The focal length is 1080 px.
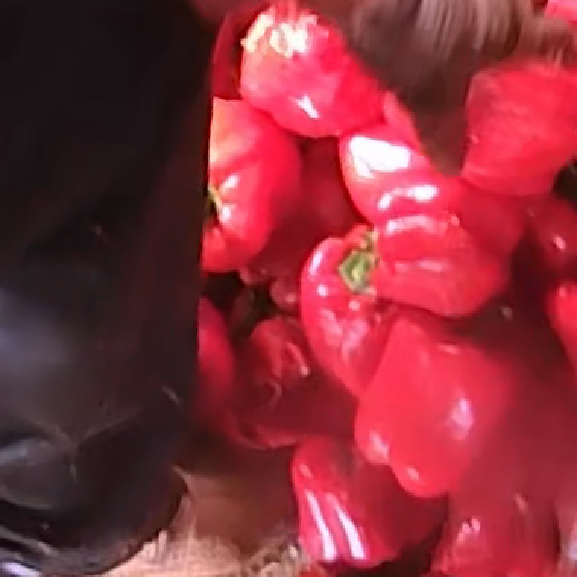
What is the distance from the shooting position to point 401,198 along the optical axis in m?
0.61

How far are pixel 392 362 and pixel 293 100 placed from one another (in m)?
0.17

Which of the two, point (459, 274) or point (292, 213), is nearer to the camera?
point (459, 274)

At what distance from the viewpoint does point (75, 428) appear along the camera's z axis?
0.56m

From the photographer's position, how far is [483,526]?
2.062ft

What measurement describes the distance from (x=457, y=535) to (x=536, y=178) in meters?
0.21

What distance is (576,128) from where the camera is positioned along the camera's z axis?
0.57 metres

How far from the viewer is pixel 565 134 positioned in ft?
1.87

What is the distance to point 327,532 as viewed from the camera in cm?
68.1

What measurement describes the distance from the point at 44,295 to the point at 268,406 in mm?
236

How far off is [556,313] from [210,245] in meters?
0.22

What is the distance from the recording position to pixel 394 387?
639mm

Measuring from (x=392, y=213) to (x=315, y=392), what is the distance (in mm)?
155

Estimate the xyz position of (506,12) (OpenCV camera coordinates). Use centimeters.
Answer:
(9.8, -12.4, 47.9)

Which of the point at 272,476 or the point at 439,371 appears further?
the point at 272,476

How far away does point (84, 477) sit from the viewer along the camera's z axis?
1.973 feet

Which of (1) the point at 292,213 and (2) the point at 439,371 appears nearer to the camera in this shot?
(2) the point at 439,371

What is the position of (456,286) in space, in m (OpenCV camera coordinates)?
(0.093, -0.002, 0.600)

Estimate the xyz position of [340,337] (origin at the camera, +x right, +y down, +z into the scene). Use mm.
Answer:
(32, 30, 667)

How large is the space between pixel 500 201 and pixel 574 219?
5.7cm

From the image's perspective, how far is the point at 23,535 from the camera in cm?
59.9
